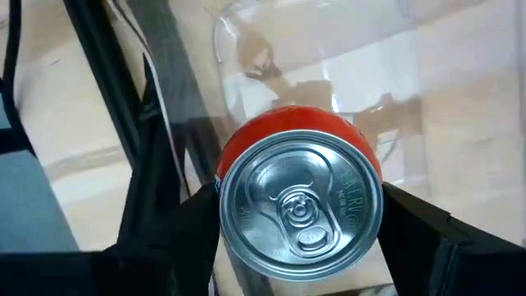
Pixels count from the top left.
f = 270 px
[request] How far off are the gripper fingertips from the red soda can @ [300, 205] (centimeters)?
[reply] 1.8 cm
